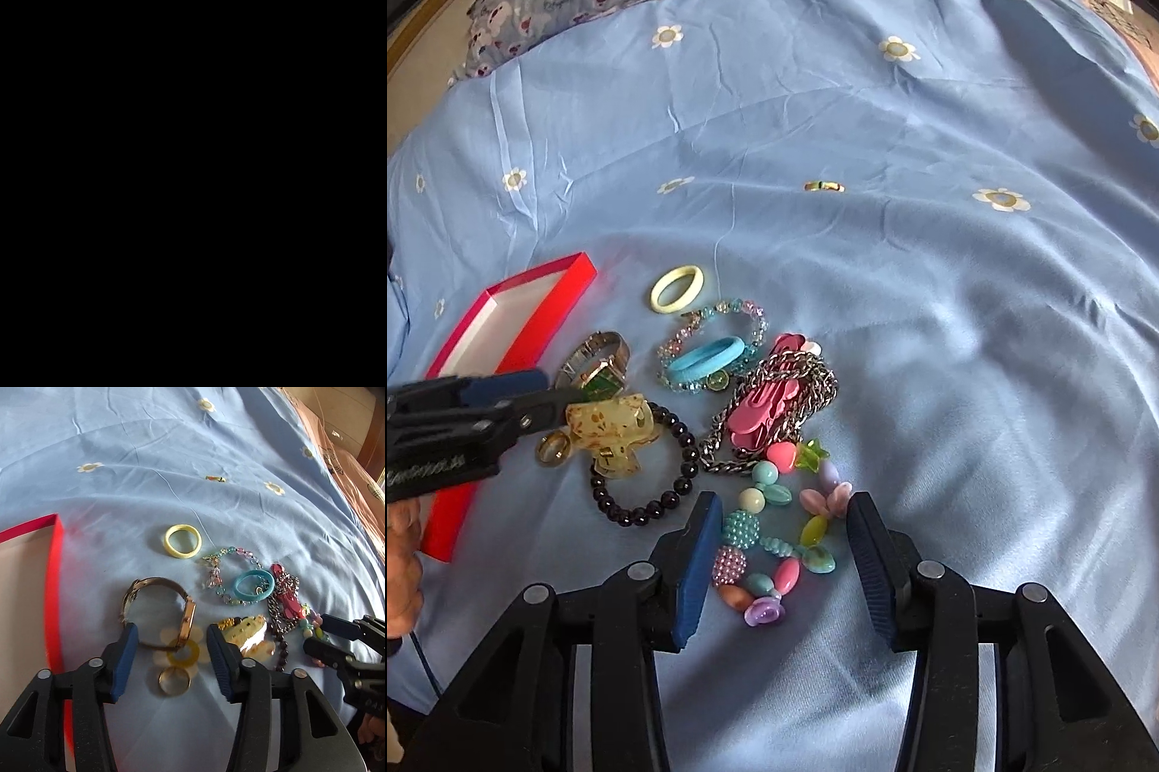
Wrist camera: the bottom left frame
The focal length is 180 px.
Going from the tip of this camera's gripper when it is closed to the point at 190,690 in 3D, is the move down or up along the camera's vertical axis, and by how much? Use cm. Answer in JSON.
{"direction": "down", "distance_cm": 4.3}

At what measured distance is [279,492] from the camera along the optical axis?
0.951 ft

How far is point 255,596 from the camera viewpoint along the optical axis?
0.147m

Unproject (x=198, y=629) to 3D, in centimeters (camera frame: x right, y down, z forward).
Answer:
(0.5, 4.0, 14.2)

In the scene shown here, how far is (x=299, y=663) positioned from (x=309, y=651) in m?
0.015

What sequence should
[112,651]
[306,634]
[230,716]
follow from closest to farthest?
[112,651]
[230,716]
[306,634]

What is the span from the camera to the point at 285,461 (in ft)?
1.287

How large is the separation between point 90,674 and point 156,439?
1.286 ft

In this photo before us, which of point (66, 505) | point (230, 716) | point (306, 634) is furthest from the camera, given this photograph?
point (66, 505)

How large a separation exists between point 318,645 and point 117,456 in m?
0.382

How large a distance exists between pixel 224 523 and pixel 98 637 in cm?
16.9

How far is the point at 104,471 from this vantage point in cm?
22.0

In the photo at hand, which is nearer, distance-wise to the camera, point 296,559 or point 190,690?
point 190,690

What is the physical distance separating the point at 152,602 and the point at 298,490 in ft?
1.479

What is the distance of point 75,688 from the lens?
2.06 inches

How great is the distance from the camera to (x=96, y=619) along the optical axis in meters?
0.129

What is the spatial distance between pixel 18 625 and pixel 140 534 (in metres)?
0.154

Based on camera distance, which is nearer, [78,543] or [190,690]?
[190,690]

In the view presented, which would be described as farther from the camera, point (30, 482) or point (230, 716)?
point (30, 482)

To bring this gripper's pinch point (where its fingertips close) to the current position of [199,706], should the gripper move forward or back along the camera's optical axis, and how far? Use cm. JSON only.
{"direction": "back", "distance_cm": 2.2}

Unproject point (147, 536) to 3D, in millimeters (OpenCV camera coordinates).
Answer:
(-45, -44, 175)

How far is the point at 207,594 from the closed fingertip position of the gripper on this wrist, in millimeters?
47

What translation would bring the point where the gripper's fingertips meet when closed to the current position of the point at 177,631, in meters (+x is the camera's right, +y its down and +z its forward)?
(0.004, 0.004, 0.009)

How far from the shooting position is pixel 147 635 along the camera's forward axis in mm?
131

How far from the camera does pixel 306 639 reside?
5.31 inches

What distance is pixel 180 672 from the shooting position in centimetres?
12.1

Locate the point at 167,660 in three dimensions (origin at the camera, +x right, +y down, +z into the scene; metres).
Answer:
(-0.017, 0.059, 0.125)
